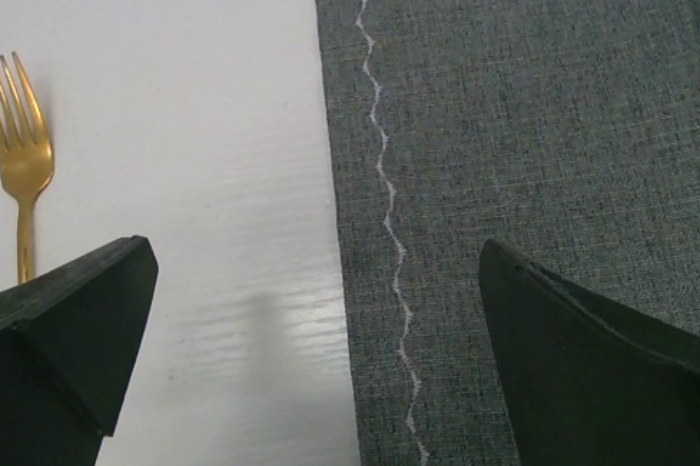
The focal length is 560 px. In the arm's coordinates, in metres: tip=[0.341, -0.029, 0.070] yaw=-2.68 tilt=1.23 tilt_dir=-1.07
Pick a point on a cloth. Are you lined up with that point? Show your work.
Cloth: at (571, 102)
Where the gripper would land if lowered straight down: (342, 287)
Gap right in the image ≈ 0.091 m
Gap up in the image ≈ 0.071 m
Image right, in the arm's axes = (cos(yaw), sin(yaw)) = (cos(-2.68), sin(-2.68)) = (-0.895, -0.445)
Image up, in the arm's axes = (-sin(yaw), cos(yaw)) = (0.445, -0.895)
Move = gap right × image right + gap up × image up = 0.091 × (-0.895, -0.445) + 0.071 × (0.445, -0.895) = (-0.050, -0.104) m
Target = tip + move = (0.341, -0.029) + (-0.050, -0.104) = (0.291, -0.133) m
Length of the move = √((-0.050)² + (-0.104)²) = 0.115 m
Lined up (within 0.02 m)? 0.115 ≥ 0.02, so no
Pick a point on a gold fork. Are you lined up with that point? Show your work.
Gold fork: at (25, 149)
Where the gripper would land if lowered straight down: (342, 287)
Gap right in the image ≈ -0.138 m
Gap up in the image ≈ 0.060 m
Image right, in the arm's axes = (cos(yaw), sin(yaw)) = (cos(-2.68), sin(-2.68)) = (-0.895, -0.445)
Image up, in the arm's axes = (-sin(yaw), cos(yaw)) = (0.445, -0.895)
Move = gap right × image right + gap up × image up = -0.138 × (-0.895, -0.445) + 0.060 × (0.445, -0.895) = (0.150, 0.008) m
Target = tip + move = (0.341, -0.029) + (0.150, 0.008) = (0.491, -0.021) m
Length of the move = √(0.150² + 0.008²) = 0.150 m
Lined up (within 0.02 m)? 0.150 ≥ 0.02, so no
